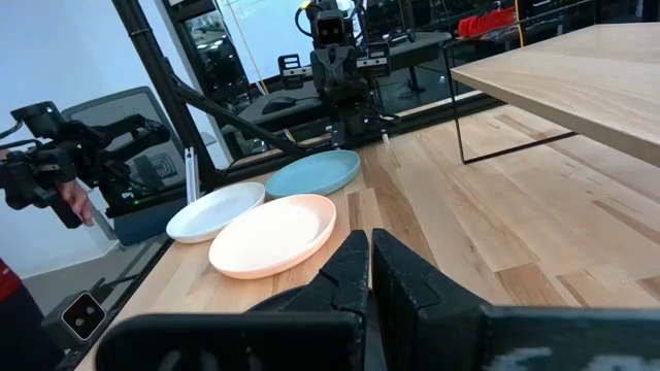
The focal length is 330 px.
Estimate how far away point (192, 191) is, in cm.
73.1
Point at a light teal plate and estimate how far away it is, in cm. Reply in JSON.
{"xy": [322, 171], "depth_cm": 66.3}
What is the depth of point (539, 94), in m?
0.266
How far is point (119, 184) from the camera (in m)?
0.808
